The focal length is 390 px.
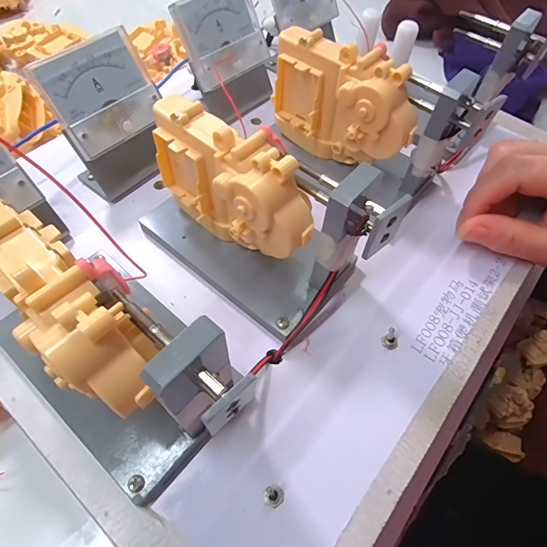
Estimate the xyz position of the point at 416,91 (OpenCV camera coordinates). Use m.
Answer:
(0.083, -0.105, 0.224)

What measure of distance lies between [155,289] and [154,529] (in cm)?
11.8

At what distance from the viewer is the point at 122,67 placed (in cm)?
24.1

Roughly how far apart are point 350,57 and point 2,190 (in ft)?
0.674

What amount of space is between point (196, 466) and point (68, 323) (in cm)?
9.4

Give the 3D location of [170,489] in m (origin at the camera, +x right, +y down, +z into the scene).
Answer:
(-0.046, 0.096, 0.173)

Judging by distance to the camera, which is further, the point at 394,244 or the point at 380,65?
the point at 394,244

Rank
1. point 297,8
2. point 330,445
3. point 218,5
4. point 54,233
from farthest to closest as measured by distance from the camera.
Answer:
point 297,8 > point 218,5 > point 330,445 > point 54,233

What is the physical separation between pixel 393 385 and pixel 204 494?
105 mm

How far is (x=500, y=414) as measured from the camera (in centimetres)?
82.9

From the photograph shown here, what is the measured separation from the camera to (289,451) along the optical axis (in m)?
0.182

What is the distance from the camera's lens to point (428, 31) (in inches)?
19.40

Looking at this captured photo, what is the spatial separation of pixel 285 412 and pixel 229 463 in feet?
0.114

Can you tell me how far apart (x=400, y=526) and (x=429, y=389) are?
0.326 feet

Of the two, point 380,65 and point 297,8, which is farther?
point 297,8

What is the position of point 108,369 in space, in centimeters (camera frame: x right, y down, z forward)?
(-5.7, 3.3, 13.4)

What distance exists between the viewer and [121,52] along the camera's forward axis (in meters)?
0.239

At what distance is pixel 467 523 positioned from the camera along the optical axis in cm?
36.0

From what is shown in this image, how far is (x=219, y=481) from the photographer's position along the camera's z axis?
175mm

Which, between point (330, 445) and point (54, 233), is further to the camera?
point (330, 445)

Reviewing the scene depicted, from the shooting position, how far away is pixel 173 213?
24.4cm

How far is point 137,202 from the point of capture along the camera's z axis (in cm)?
26.3

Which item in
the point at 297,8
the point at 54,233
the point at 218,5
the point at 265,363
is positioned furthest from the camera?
the point at 297,8
